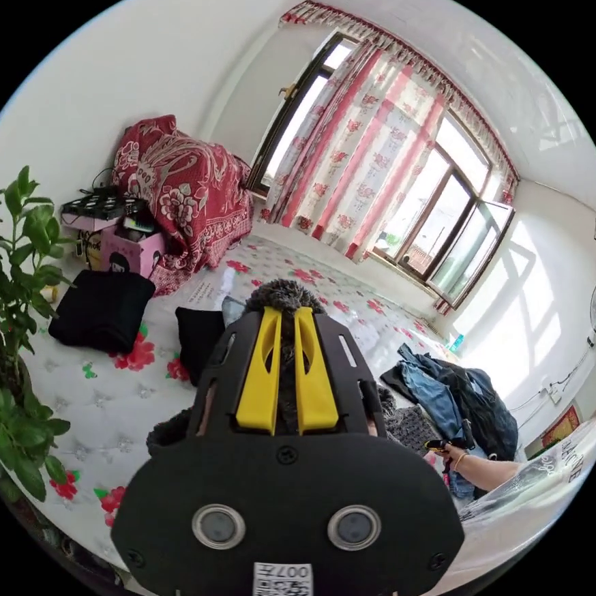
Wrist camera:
Query: Locate the red blanket and estimate the distance from the camera (meters). Return JSON.
Result: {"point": [180, 179], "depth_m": 0.54}
